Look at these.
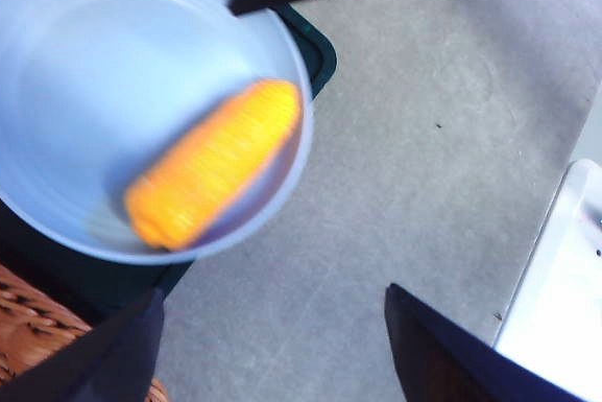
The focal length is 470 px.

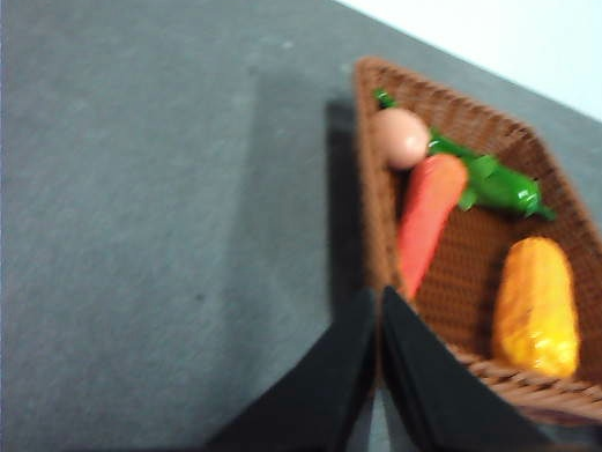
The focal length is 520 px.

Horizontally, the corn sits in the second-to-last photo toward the left.
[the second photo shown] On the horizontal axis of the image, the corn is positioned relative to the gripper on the right.
